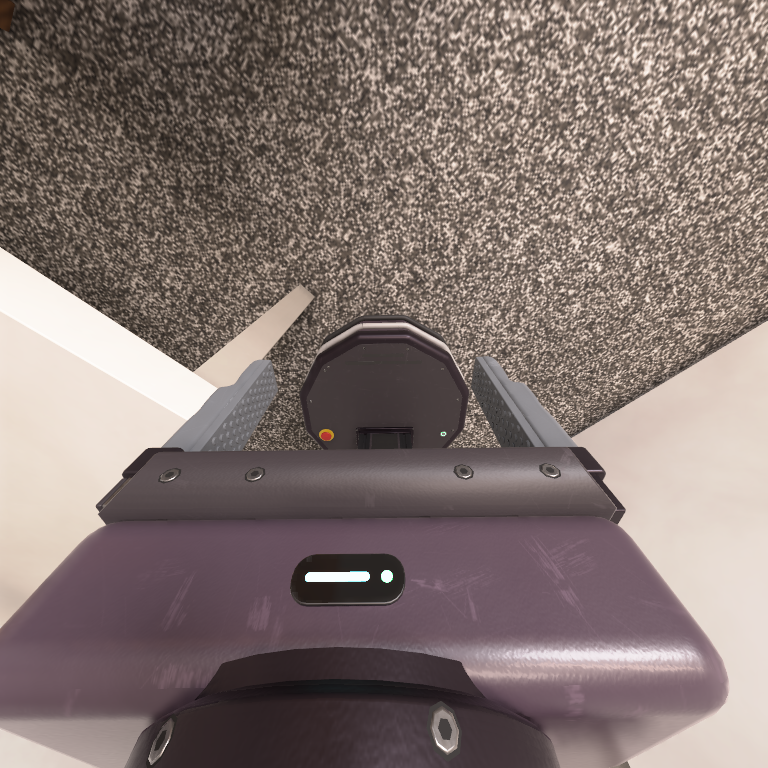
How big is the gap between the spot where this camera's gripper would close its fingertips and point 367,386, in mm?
679

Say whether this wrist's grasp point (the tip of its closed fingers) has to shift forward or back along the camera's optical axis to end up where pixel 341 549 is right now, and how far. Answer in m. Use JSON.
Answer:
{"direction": "back", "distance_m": 0.110}

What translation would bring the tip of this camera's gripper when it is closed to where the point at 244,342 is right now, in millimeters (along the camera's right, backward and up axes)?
(-254, -378, 72)

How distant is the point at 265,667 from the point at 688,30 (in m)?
1.27

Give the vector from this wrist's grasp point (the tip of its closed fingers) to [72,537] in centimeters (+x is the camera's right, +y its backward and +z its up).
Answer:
(-46.5, -27.6, -23.8)

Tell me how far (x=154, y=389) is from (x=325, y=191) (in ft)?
2.45

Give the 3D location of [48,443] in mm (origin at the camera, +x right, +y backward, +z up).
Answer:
(-399, -346, -71)

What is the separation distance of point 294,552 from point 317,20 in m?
1.06

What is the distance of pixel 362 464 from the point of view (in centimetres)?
7.3

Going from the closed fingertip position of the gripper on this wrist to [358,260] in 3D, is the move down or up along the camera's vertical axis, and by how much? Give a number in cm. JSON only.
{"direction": "up", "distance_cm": 38.2}

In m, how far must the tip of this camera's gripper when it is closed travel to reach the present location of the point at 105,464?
0.41

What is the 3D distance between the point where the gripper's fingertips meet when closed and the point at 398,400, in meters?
0.70

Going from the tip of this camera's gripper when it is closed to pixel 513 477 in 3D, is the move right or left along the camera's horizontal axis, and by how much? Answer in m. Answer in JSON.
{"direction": "right", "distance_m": 0.036}

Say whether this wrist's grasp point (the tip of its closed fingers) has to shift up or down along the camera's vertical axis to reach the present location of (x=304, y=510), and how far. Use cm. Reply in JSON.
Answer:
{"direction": "down", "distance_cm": 3.2}

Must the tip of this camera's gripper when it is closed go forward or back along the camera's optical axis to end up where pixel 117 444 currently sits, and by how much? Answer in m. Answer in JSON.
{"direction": "forward", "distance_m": 0.183}

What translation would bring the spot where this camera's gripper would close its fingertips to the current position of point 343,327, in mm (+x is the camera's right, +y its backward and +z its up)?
(-122, -756, 173)

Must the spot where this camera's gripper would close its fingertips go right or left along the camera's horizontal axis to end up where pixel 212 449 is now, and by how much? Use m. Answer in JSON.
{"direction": "left", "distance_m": 0.056}

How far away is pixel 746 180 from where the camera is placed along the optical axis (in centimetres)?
81.0

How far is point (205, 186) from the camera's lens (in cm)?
81.6

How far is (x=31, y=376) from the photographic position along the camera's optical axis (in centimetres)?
30.1
